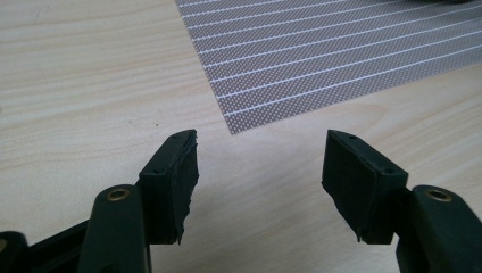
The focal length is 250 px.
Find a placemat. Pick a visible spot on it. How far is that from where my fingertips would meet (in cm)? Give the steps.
Where the fingertips would meet: pixel (262, 153), depth ≈ 11.4 cm
Placemat: pixel (297, 55), depth ≈ 16.4 cm
Ahead = object depth - fingertip depth = 16.4 - 11.4 = 5.0 cm
Right of the fingertips ≈ 2.8 cm
Down from the fingertips ≈ -6.2 cm
Straight-line distance = sqrt(ahead^2 + right^2 + down^2) = sqrt(5.0^2 + 2.8^2 + (-6.2)^2) = 8.4 cm
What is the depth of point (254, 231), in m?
0.11
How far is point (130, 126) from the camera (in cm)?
13.0
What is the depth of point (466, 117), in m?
0.15
